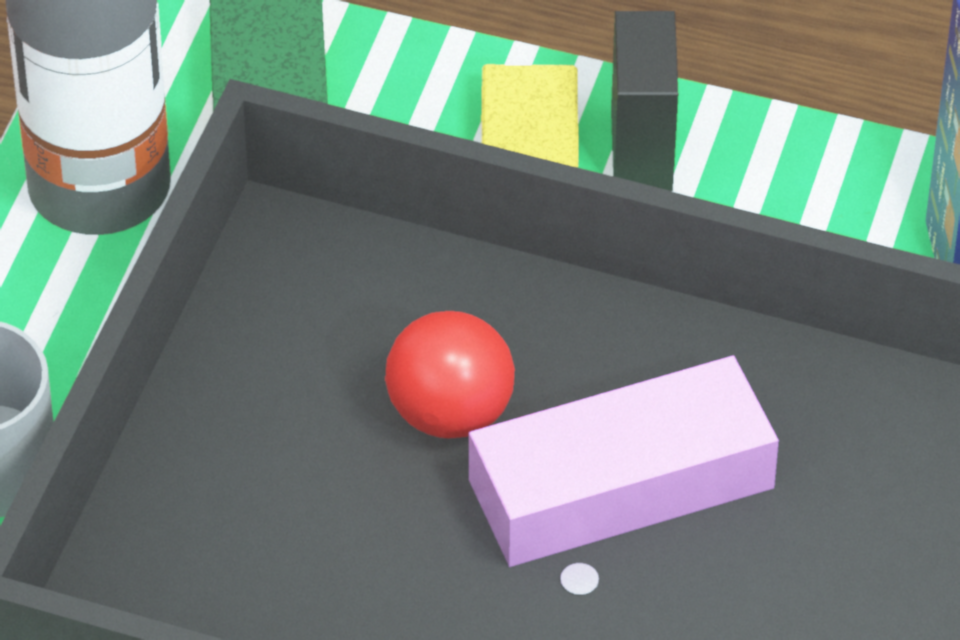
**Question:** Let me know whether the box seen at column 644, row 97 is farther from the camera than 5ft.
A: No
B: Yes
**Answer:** B

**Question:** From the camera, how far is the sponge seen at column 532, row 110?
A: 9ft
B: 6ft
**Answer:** A

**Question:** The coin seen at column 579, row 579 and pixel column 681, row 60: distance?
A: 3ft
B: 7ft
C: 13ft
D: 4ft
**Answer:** D

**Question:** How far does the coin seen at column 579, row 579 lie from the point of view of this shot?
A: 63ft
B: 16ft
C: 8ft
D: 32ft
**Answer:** C

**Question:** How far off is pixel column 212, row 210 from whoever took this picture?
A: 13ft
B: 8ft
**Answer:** B

